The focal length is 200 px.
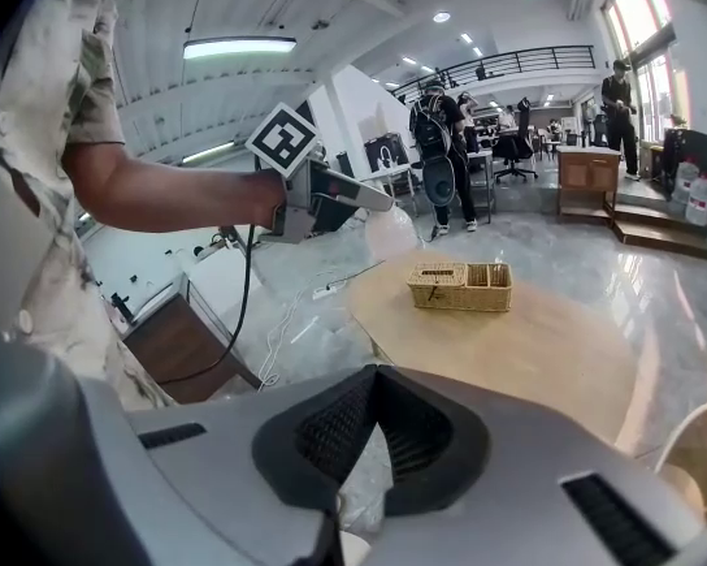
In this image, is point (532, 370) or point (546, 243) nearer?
point (532, 370)

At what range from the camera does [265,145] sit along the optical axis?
18.4 centimetres

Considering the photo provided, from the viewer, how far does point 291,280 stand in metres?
2.428

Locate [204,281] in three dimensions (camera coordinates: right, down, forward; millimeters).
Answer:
(-1917, 0, 2268)

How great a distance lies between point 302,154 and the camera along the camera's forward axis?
0.193 metres

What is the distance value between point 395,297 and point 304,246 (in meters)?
3.033

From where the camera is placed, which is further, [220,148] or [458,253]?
[220,148]

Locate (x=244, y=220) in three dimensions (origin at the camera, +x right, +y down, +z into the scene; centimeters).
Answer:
(-15.0, -8.3, 24.9)

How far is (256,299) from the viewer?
2.335m

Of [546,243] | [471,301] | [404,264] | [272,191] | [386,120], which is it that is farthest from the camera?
[386,120]

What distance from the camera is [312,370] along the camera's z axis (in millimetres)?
1182

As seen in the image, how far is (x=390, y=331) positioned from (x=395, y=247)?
1.266 ft

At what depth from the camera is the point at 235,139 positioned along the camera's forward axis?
3877 millimetres

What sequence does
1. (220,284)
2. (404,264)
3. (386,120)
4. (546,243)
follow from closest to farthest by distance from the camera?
(404,264)
(546,243)
(220,284)
(386,120)

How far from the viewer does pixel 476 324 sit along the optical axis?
19.30 inches

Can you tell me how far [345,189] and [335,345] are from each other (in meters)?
1.188

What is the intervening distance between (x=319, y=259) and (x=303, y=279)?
465 millimetres

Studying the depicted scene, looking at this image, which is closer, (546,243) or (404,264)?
(404,264)

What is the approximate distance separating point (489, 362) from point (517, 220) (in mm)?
2215

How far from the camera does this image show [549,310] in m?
0.403

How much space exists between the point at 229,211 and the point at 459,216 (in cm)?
273.7

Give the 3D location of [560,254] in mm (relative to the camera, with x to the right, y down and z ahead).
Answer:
(1662, -216, 1074)

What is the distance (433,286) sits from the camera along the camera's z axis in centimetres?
55.3
